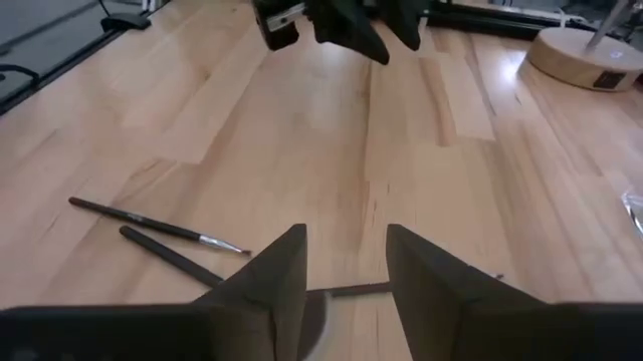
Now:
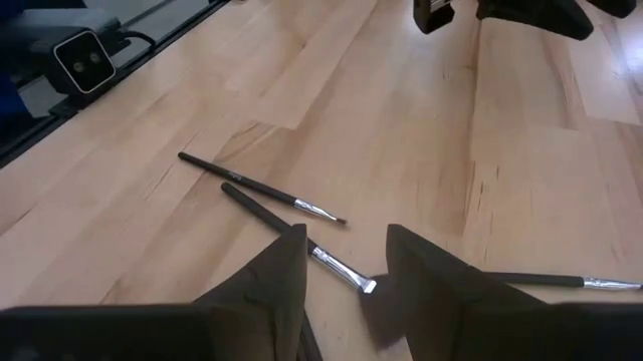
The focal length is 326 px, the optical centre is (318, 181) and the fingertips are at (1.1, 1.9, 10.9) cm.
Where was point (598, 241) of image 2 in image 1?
[468, 243]
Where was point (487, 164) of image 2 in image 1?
[379, 183]
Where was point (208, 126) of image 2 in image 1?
[104, 166]
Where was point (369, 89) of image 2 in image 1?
[272, 120]
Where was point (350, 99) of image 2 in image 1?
[253, 130]
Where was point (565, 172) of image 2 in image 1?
[441, 185]
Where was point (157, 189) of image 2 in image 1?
[45, 238]
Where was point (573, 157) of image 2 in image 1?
[447, 171]
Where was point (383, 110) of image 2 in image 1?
[285, 140]
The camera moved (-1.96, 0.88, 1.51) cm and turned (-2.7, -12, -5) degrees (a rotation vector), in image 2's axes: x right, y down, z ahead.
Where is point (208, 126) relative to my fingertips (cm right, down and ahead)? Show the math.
Match in image 1: (104, 166)
Lens distortion: small, but the shift is too small to rely on once the turn is undone
Depth by eye ~ 27.3 cm
Right of the camera = (x - centre x) * depth / focal length = (208 - 318) * 27.3 / 326 = -9.2 cm
Down from the camera = (y - centre y) * depth / focal length = (126 - 181) * 27.3 / 326 = -4.6 cm
From the fingertips = (right, down, depth) - fingertips = (-9.2, -4.6, 27.3) - (1.1, 1.9, 10.9) = (-10.3, -6.5, 16.4) cm
Would closing now pinch that exact spot? no
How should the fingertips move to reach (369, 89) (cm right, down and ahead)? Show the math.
Match in image 1: (272, 120)
Lens distortion: small
Corrected for the turn = (272, 120) rotated by (2.7, 12, 5) degrees = (347, 103)
Parallax in x = 347 - 369 = -22 px
Pixels from centre = 347 - 318 = 29 px
Depth = (focal length * move right - pixels from centre * move ahead) / parallax = (326 * (-1.96) - 29 * 1.51) / (-22) = (-638.96 - 43.79) / (-22) = -682.75 / (-22) = 31.0 cm
Right of the camera = (x - centre x) * depth / focal length = (369 - 318) * 31.0 / 326 = 4.8 cm
Down from the camera = (y - centre y) * depth / focal length = (89 - 181) * 31.0 / 326 = -8.7 cm
From the fingertips = (right, down, depth) - fingertips = (4.8, -8.7, 31.0) - (1.1, 1.9, 10.9) = (3.7, -10.6, 20.1) cm
Would closing now pinch that exact spot? no
